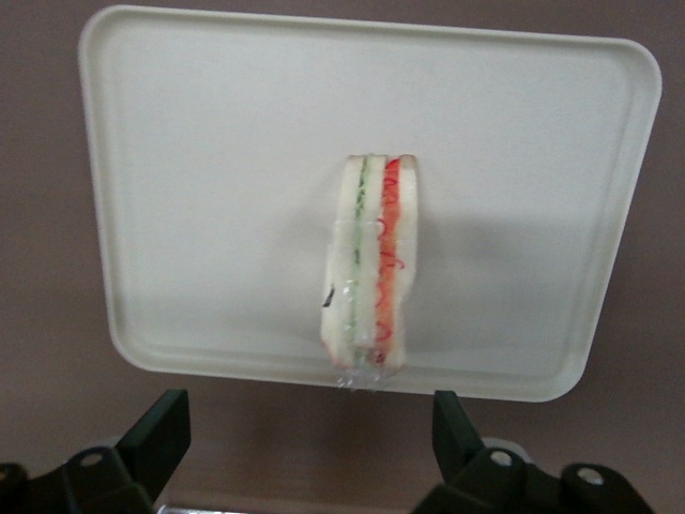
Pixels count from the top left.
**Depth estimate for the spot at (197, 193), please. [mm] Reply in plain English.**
The spot at (197, 193) is at a depth of 304 millimeters.

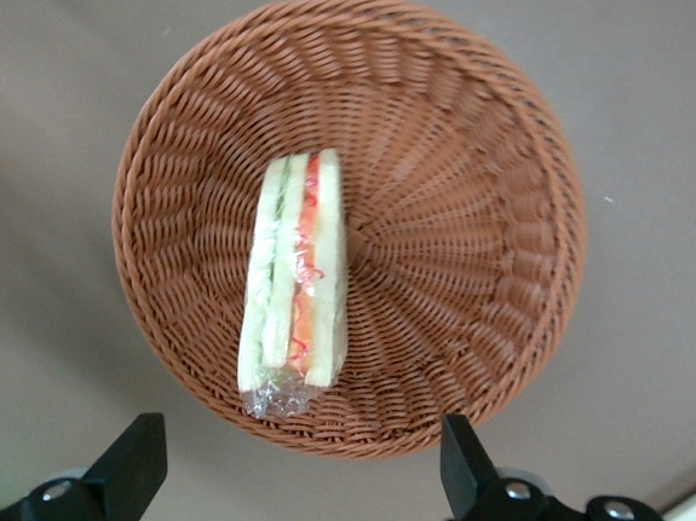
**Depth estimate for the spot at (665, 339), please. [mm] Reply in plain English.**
The spot at (665, 339) is at a depth of 339 millimeters.

